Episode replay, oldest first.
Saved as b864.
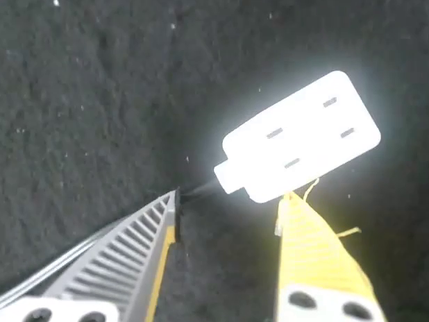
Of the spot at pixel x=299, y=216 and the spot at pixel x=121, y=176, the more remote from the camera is the spot at pixel x=121, y=176.
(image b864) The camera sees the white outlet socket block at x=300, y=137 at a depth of 0.122 meters.
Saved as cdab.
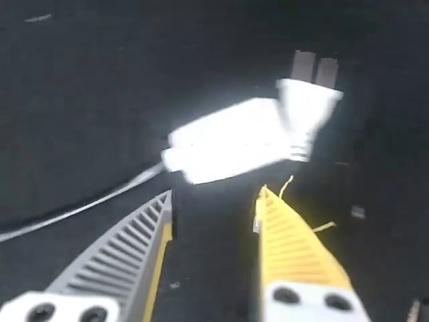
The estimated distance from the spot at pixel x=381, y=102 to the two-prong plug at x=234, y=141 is 0.087 meters.
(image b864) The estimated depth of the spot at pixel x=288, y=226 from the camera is 0.106 meters.
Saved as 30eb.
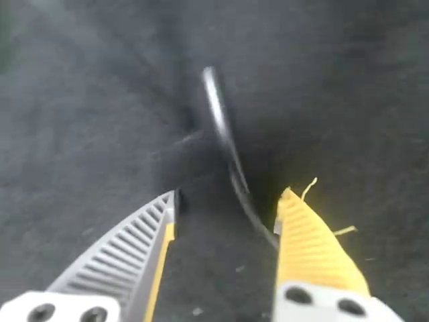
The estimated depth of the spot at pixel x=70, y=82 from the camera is 0.095 meters.
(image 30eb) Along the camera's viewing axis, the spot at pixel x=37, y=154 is 0.105 meters out.
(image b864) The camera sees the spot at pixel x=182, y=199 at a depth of 0.138 meters.
